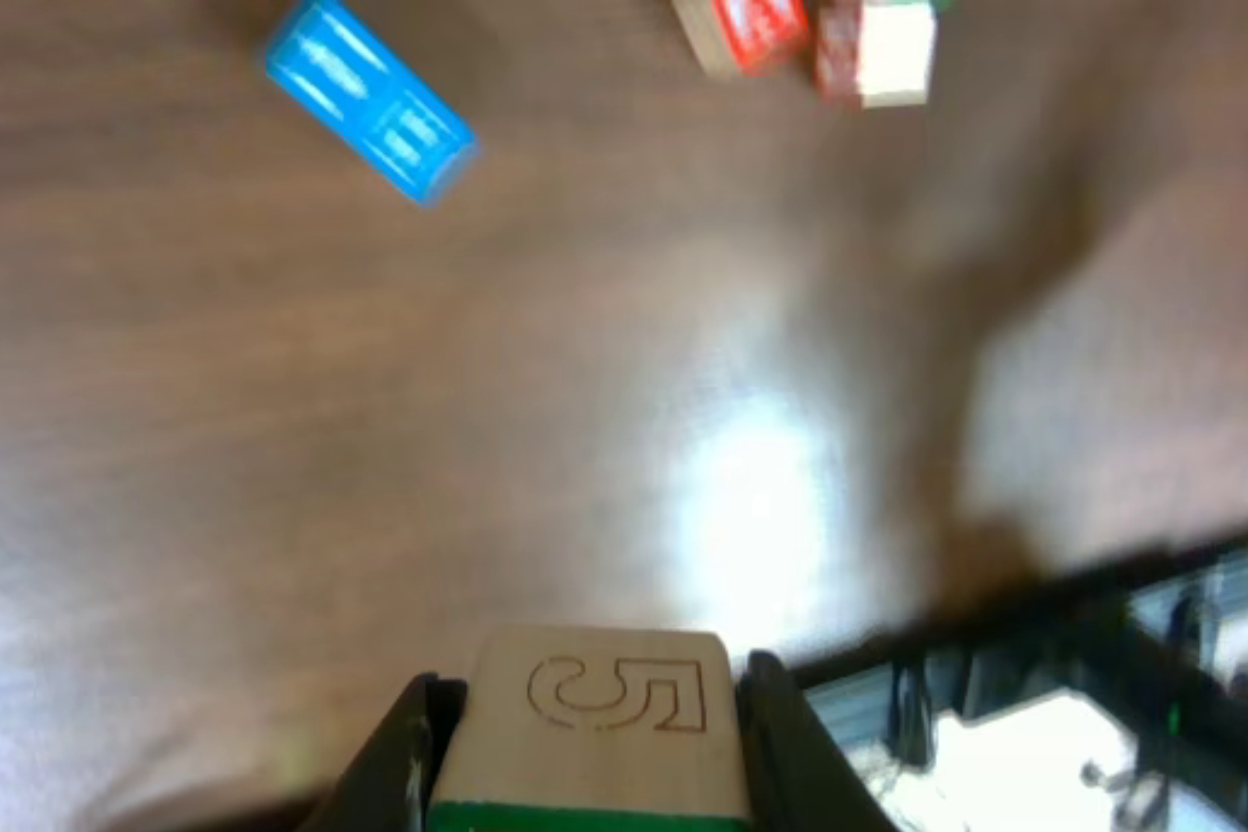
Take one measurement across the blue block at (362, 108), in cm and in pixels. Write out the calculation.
Actual size: about 3.0 cm
Opposite edges: (340, 134), (402, 63)
Size in pixels = sqrt((402 - 340)^2 + (134 - 63)^2) = 94 px
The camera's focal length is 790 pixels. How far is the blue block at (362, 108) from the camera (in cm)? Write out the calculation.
Distance from the camera = focal length * actual size / size in pixels = 790 * 3.0 / 94 = 25.2 cm
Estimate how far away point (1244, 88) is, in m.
0.394
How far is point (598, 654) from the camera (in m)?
0.093
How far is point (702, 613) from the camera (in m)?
0.423
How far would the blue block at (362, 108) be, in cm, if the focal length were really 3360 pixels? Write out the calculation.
Distance from the camera = focal length * actual size / size in pixels = 3360 * 3.0 / 94 = 107.2 cm
